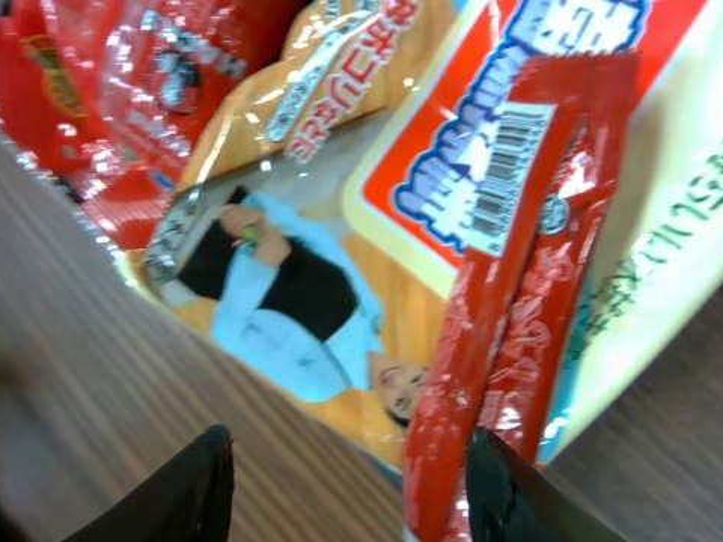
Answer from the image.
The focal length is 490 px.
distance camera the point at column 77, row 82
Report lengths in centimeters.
Roughly 15.3 centimeters.
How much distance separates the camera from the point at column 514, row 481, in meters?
Roughly 0.070 meters.
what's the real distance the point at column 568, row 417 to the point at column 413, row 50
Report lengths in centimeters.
Roughly 9.0 centimeters.
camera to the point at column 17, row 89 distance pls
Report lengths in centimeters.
Roughly 16.3 centimeters.
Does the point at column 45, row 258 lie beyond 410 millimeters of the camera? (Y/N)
N.
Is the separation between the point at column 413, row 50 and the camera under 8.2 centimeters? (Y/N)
N.
